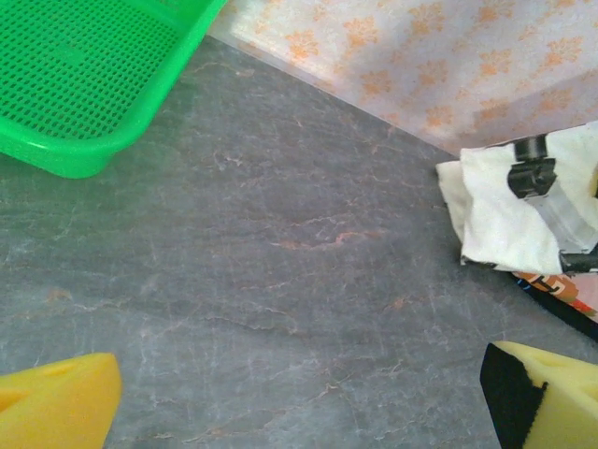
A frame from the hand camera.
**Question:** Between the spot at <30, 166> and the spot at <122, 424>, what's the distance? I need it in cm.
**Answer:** About 25.2 cm apart.

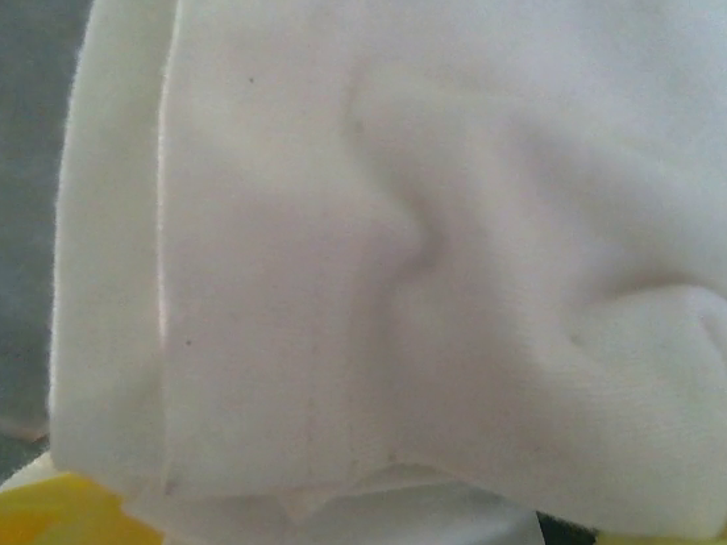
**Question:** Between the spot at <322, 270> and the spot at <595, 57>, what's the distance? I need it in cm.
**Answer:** About 4.8 cm apart.

